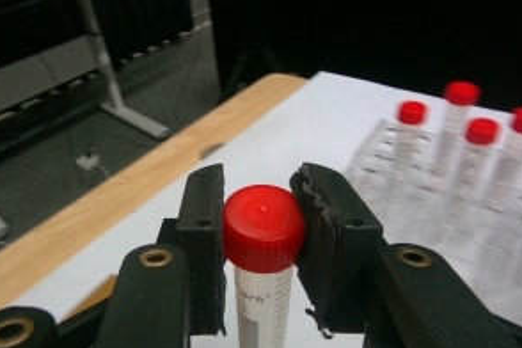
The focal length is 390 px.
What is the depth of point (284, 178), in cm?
44.1
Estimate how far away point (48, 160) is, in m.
1.64
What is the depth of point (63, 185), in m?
1.49
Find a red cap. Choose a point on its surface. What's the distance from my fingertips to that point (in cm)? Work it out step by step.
Where the fingertips would meet: at (258, 210), depth ≈ 11.4 cm
Red cap: at (263, 219), depth ≈ 8.7 cm
Forward = object depth - fingertip depth = 8.7 - 11.4 = -2.7 cm
Right of the fingertips ≈ -0.1 cm
Down from the fingertips ≈ 0.0 cm
Straight-line distance = √(forward² + right² + down²) = √((-2.7)² + (-0.1)² + 0.0²) = 2.7 cm
